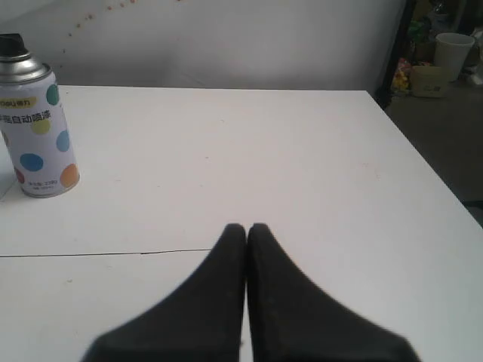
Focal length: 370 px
Horizontally speaking, is the spray can right of the tool tip? True or false?

false

Please estimate how far the spray can lies ahead of the gripper tips along its pointing axis. I need it in meters.

Around 0.253 m forward.

